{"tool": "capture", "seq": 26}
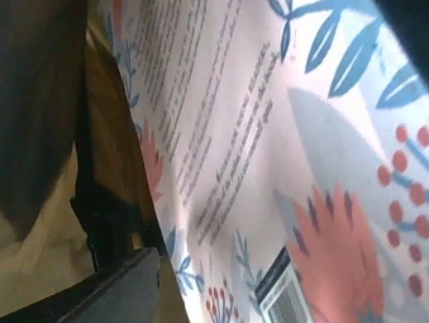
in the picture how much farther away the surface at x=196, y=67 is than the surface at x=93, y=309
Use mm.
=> 27 millimeters
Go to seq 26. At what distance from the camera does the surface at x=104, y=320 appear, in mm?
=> 110 millimeters
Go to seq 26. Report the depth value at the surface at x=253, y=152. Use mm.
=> 108 millimeters
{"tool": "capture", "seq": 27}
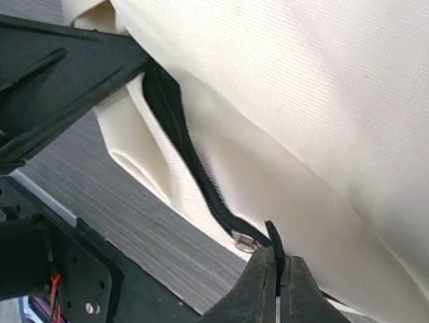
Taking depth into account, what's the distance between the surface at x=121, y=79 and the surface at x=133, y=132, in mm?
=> 24 millimeters
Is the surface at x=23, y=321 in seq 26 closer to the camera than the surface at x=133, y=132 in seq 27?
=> Yes
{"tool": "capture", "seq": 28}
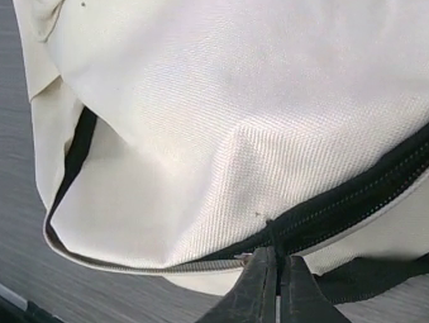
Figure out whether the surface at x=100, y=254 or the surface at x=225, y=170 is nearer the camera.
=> The surface at x=225, y=170
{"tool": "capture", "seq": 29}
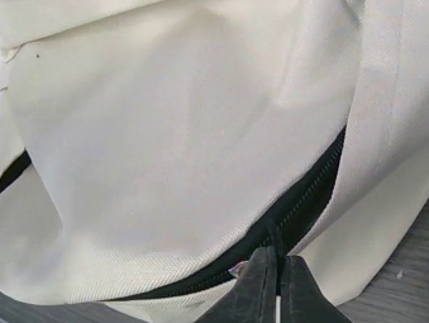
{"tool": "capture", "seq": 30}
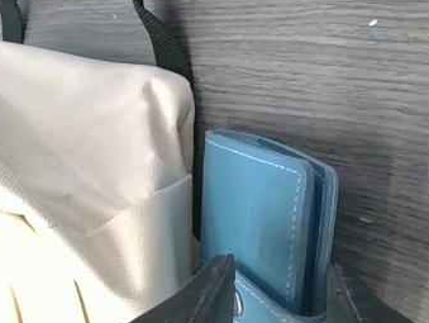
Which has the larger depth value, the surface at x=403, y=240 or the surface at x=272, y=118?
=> The surface at x=272, y=118
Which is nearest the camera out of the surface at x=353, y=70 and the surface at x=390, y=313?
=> The surface at x=390, y=313
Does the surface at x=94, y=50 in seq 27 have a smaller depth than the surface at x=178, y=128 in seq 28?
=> No
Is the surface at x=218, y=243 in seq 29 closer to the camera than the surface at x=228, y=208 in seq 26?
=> No
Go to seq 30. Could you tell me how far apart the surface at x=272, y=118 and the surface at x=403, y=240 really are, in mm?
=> 69 millimeters
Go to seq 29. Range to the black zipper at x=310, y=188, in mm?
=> 167 millimeters
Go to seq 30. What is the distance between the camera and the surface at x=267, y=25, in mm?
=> 190 millimeters
